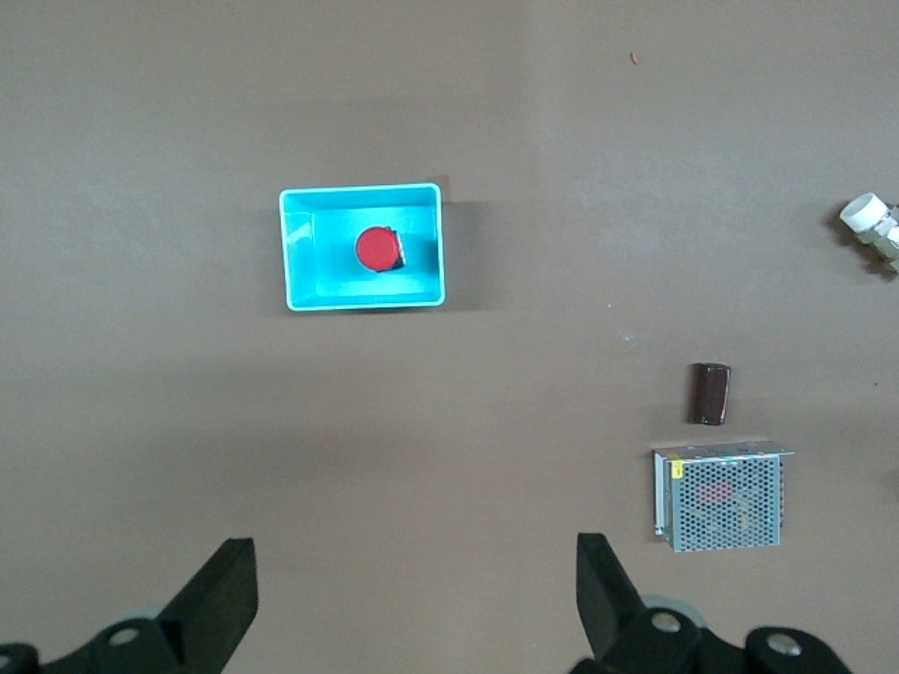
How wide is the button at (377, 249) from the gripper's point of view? 3.8cm
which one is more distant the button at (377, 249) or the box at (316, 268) The box
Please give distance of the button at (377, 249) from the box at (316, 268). 10.5cm
